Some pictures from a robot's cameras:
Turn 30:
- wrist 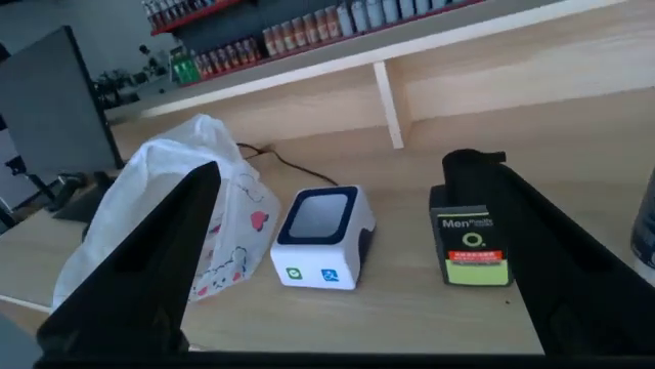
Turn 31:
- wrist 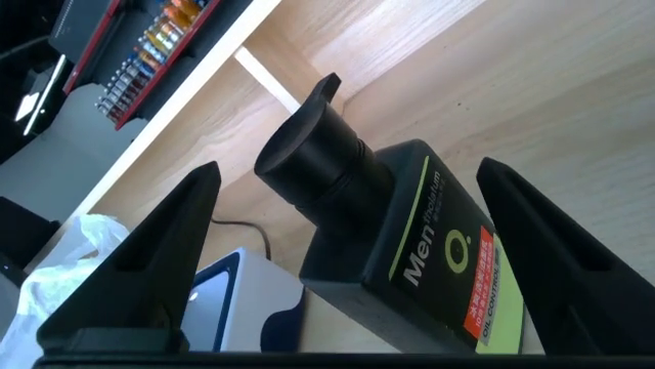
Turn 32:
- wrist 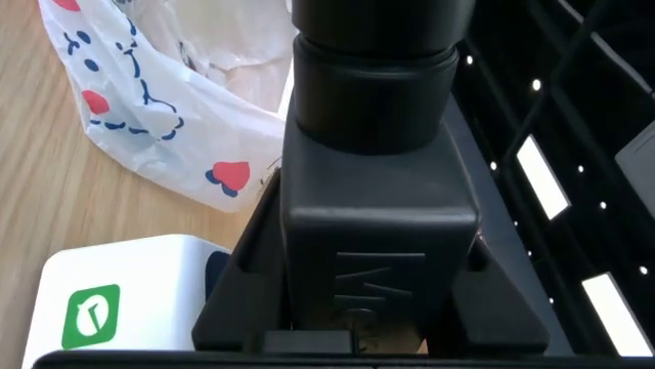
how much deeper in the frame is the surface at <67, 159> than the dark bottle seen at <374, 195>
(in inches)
3.1 inches.
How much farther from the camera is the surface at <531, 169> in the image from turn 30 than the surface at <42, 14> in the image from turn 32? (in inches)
12.0 inches.
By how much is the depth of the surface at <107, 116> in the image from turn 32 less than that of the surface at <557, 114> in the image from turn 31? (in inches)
2.3 inches.
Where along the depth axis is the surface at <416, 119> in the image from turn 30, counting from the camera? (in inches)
25.1 inches.
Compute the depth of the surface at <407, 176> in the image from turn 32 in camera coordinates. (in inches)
2.5 inches.
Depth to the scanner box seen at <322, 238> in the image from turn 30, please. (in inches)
14.2 inches.
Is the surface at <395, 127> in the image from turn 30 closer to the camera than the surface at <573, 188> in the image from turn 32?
Yes.
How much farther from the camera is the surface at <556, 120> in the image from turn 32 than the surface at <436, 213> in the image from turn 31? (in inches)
131.4 inches.
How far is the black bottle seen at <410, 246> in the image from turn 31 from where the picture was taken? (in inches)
3.8 inches.
